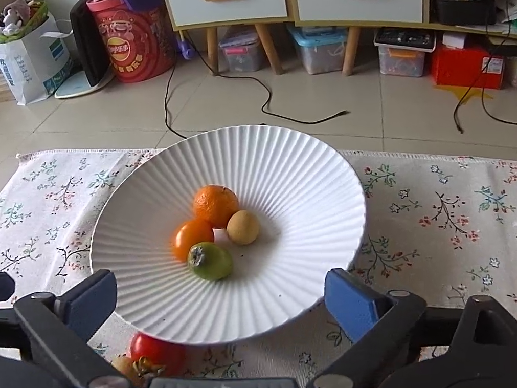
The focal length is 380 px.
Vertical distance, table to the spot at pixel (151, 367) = 27 millimeters
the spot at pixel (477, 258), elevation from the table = 0 millimeters
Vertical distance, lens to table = 248 millimeters
